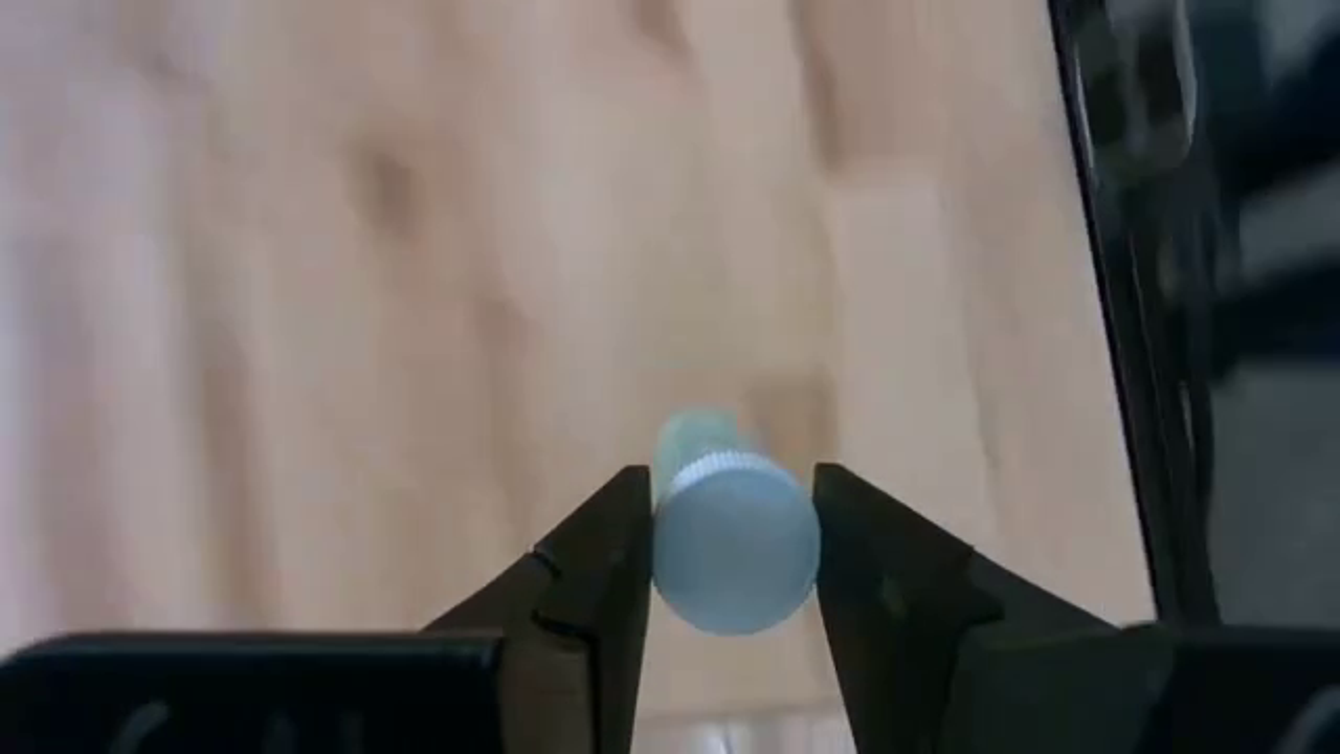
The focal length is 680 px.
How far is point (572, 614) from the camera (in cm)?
6.2
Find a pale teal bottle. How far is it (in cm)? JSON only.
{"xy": [712, 522], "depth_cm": 9.5}
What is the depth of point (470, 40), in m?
0.228
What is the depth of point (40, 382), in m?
0.226
